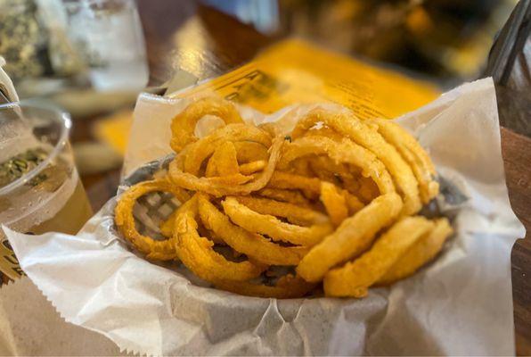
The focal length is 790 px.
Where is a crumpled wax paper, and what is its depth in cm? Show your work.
Location: (306, 325)
Edges: (46, 293), (524, 232)
Apparent span = sqrt((524 - 46)**2 + (293 - 232)**2) = 482 px
Real span ~ 28.0 cm
Distance from the camera = focal length * real span / apparent span = 790 * 28.0 / 482 = 45.9 cm
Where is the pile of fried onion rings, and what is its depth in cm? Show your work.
Location: (291, 204)
Edges: (120, 196), (446, 220)
Apparent span = sqrt((446 - 120)**2 + (220 - 196)**2) = 327 px
Real span ~ 19.6 cm
Distance from the camera = focal length * real span / apparent span = 790 * 19.6 / 327 = 47.4 cm
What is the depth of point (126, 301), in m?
0.482
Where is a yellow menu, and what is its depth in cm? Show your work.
Location: (301, 85)
Edges: (98, 125), (432, 85)
Apparent span = sqrt((432 - 98)**2 + (125 - 85)**2) = 336 px
Real span ~ 26.8 cm
Distance from the camera = focal length * real span / apparent span = 790 * 26.8 / 336 = 63.0 cm
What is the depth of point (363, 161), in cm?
44.7
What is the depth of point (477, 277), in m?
0.425
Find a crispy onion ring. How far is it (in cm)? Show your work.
Location: (371, 145)
Edges: (315, 109), (420, 204)
Apparent span = sqrt((420 - 315)**2 + (204 - 109)**2) = 142 px
Real span ~ 8.2 cm
Distance from the camera = focal length * real span / apparent span = 790 * 8.2 / 142 = 45.6 cm
